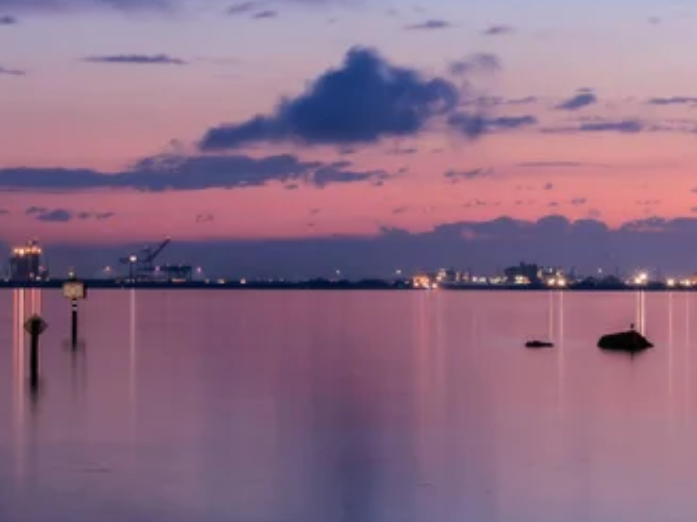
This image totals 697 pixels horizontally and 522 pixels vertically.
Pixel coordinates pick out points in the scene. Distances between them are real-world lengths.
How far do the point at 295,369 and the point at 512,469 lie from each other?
33373 millimetres

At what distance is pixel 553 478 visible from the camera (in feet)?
102

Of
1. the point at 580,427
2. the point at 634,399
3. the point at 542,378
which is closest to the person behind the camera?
the point at 580,427

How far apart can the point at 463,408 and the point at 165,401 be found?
389 inches

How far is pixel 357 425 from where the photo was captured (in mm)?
41893

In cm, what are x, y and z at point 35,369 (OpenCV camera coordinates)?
(-1220, 424, 5595)

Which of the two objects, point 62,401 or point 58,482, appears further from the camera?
point 62,401

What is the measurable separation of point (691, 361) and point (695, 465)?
136ft

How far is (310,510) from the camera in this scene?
26659mm

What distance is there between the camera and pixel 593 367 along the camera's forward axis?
67398mm

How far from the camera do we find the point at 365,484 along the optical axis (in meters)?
30.0

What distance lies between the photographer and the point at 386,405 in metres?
48.2

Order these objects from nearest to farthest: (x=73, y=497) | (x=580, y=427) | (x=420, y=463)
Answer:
(x=73, y=497) < (x=420, y=463) < (x=580, y=427)

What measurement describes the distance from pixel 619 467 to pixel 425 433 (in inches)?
308

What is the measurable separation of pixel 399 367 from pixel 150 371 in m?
12.4

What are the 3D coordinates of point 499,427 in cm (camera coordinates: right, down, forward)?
(428, 471, 4146)

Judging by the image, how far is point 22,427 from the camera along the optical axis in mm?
39456

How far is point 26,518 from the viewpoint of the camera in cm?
2485

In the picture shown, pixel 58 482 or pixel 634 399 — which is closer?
pixel 58 482

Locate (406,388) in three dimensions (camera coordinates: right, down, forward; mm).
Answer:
(2181, 4867, 55420)

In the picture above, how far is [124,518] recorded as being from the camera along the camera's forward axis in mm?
25068

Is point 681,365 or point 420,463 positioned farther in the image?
point 681,365

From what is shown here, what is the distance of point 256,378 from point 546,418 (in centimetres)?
1836
